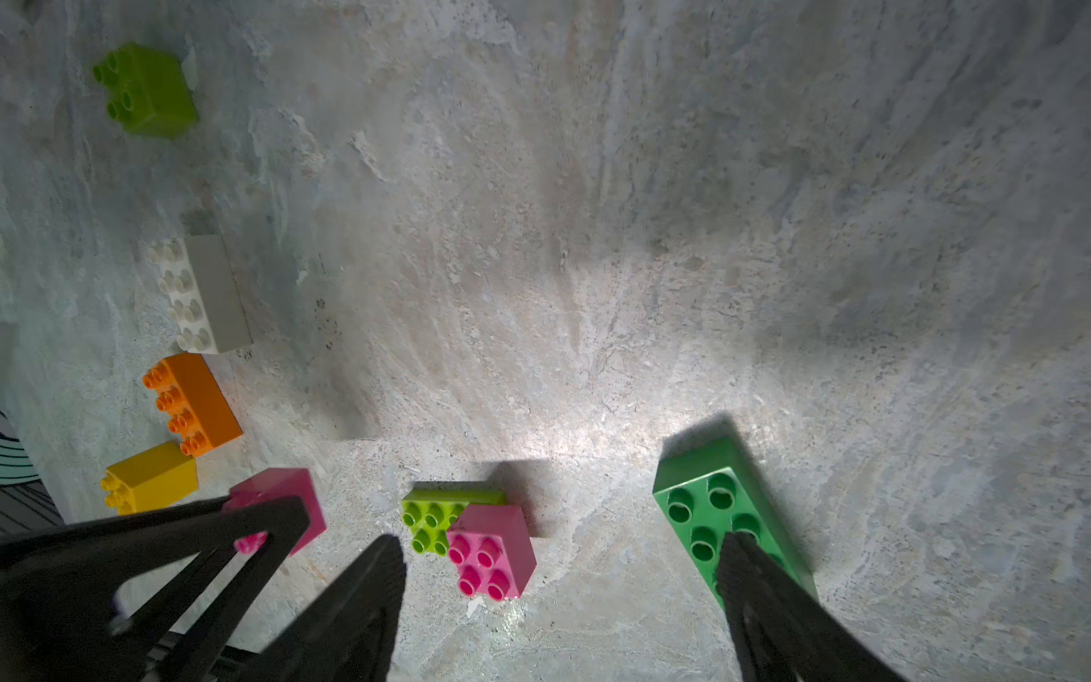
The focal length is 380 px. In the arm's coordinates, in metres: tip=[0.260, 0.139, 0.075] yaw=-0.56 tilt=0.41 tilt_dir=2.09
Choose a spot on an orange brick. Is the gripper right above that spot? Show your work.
Orange brick: pixel (191, 399)
Where the gripper would land: (622, 416)
Gap right in the picture ~ -0.281 m
Gap up in the picture ~ -0.032 m (as if seen from straight overhead; perspective puts the point's pixel above the landing spot)
Picture right, in the arm's axes = (cos(yaw), sin(yaw)) = (cos(-0.56), sin(-0.56)) = (0.847, -0.531)
Picture up, in the arm's axes = (-sin(yaw), cos(yaw)) = (0.531, 0.847)
Move = gap right * picture right + gap up * picture up = -0.281 * (0.847, -0.531) + (-0.032) * (0.531, 0.847) = (-0.255, 0.122) m
New position = tip + move = (0.260, 0.139) + (-0.255, 0.122) = (0.005, 0.261) m
Length of the move = sqrt((-0.255)**2 + 0.122**2) = 0.283 m
Lined up (within 0.02 m)? 0.283 >= 0.02, so no
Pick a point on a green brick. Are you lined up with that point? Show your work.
Green brick: pixel (706, 489)
Where the gripper would land: (622, 416)
Gap right in the picture ~ 0.035 m
Gap up in the picture ~ -0.011 m
Picture right, in the arm's axes = (cos(yaw), sin(yaw)) = (cos(-0.56), sin(-0.56)) = (0.847, -0.531)
Picture up, in the arm's axes = (-sin(yaw), cos(yaw)) = (0.531, 0.847)
Move = gap right * picture right + gap up * picture up = 0.035 * (0.847, -0.531) + (-0.011) * (0.531, 0.847) = (0.024, -0.028) m
New position = tip + move = (0.260, 0.139) + (0.024, -0.028) = (0.284, 0.111) m
Length of the move = sqrt(0.024**2 + (-0.028)**2) = 0.037 m
Lined up (within 0.02 m)? 0.037 >= 0.02, so no
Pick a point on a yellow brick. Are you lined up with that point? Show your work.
Yellow brick: pixel (149, 479)
Where the gripper would land: (622, 416)
Gap right in the picture ~ -0.341 m
Gap up in the picture ~ -0.098 m
Picture right, in the arm's axes = (cos(yaw), sin(yaw)) = (cos(-0.56), sin(-0.56)) = (0.847, -0.531)
Picture up, in the arm's axes = (-sin(yaw), cos(yaw)) = (0.531, 0.847)
Move = gap right * picture right + gap up * picture up = -0.341 * (0.847, -0.531) + (-0.098) * (0.531, 0.847) = (-0.341, 0.098) m
New position = tip + move = (0.260, 0.139) + (-0.341, 0.098) = (-0.081, 0.237) m
Length of the move = sqrt((-0.341)**2 + 0.098**2) = 0.355 m
Lined up (within 0.02 m)? 0.355 >= 0.02, so no
